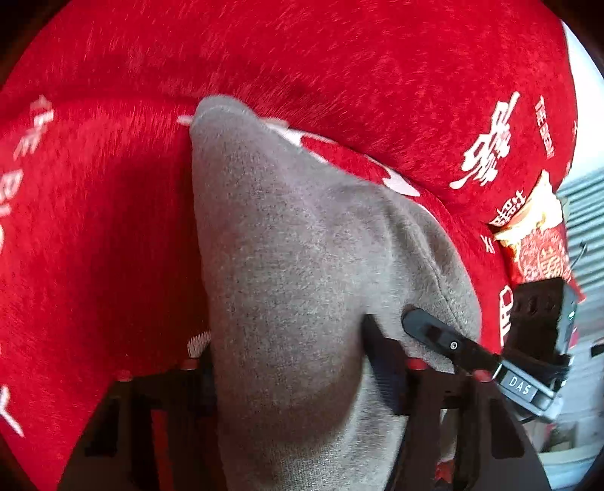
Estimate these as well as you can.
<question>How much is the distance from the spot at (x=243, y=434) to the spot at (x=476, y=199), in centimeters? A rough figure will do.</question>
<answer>50 cm</answer>
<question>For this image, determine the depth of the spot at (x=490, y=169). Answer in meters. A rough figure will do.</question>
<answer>0.29 m</answer>
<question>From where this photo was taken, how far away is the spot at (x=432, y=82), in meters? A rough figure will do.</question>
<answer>0.14 m</answer>
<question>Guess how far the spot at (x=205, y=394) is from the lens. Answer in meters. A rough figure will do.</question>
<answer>0.07 m</answer>
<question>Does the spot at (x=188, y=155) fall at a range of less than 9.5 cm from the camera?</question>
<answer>nope</answer>
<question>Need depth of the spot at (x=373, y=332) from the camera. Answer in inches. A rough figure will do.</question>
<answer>4 in</answer>
